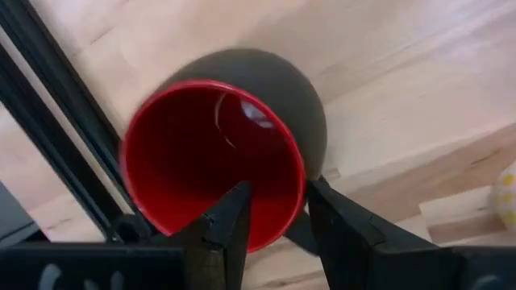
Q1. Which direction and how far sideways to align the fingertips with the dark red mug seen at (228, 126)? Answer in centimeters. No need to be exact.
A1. It comes to 3 centimeters left.

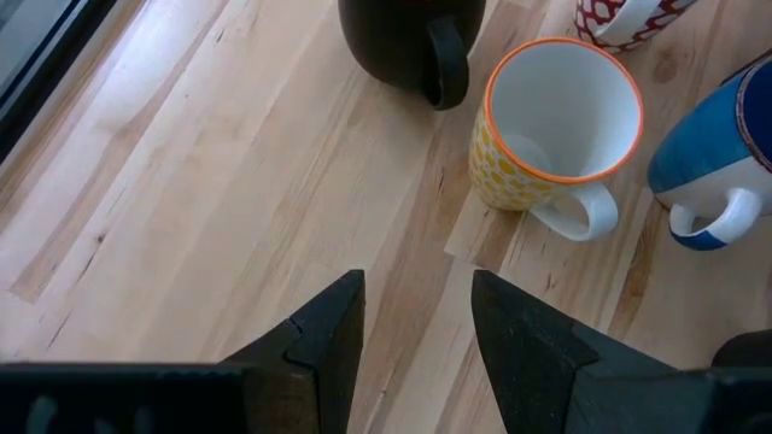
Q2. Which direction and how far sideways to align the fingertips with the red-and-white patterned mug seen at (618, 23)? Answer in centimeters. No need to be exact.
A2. It comes to 14 centimeters right.

